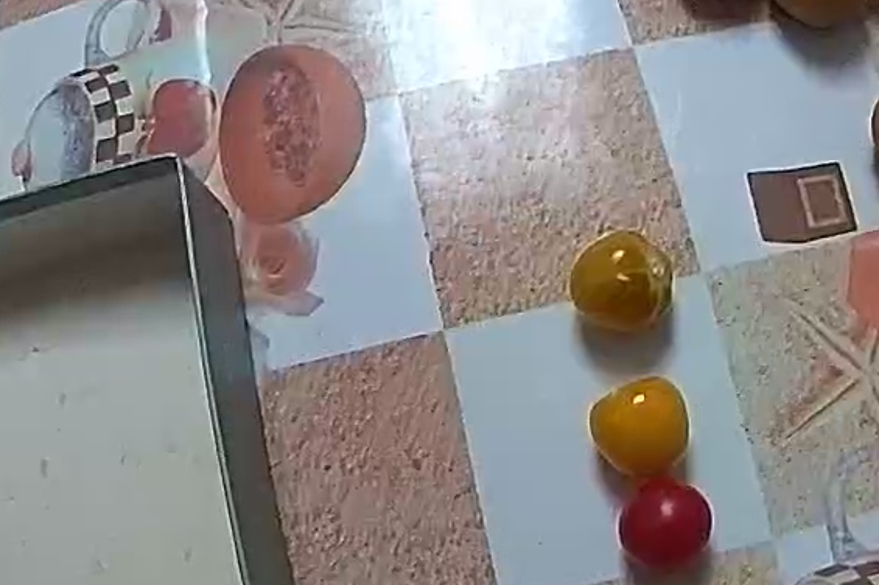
### Which half of the frame is the better place to drop a tool that must not touch the yellow tomato at (643,427), left or right?
left

### Suppose a robot drags the red cherry tomato at (660,517) a little to the right. Relative to the image, is that toward the centre or away from the centre?
away from the centre

